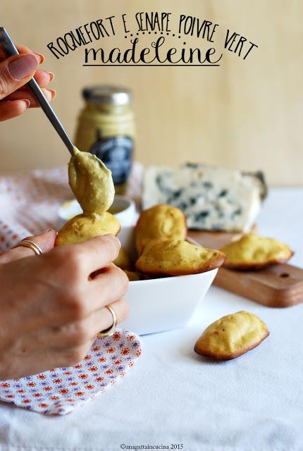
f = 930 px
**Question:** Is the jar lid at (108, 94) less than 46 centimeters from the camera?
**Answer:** No.

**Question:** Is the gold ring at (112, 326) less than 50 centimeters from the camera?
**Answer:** No.

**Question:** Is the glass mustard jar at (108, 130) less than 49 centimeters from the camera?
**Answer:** No.

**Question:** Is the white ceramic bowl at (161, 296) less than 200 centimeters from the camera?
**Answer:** Yes.

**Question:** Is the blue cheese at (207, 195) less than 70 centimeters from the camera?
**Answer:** No.

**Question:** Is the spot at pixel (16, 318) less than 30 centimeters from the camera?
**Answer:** No.

